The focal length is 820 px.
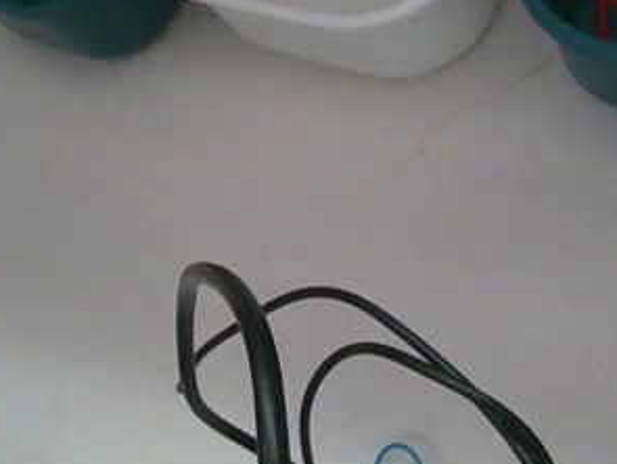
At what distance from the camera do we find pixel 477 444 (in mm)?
308

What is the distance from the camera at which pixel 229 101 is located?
41.1 cm

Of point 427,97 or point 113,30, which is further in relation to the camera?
point 113,30

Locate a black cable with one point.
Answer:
(268,393)

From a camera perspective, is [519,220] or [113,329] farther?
[113,329]

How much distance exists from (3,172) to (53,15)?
10.8cm

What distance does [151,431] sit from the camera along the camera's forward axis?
36.2 cm

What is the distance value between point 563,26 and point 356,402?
16.1 centimetres

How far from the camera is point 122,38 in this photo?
42.7 centimetres

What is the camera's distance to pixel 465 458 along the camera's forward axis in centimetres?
30.8

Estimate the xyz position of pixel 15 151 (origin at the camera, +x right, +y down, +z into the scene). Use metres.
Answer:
(-0.166, -0.046, 0.459)

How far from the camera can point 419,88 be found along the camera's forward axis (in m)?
0.372

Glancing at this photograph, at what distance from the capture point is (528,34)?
36.1cm

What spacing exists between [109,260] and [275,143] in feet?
0.332

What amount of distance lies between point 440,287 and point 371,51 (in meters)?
0.101

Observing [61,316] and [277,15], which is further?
[61,316]

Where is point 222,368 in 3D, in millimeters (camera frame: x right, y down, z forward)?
(-38, 60, 360)

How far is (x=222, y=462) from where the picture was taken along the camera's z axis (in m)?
0.344
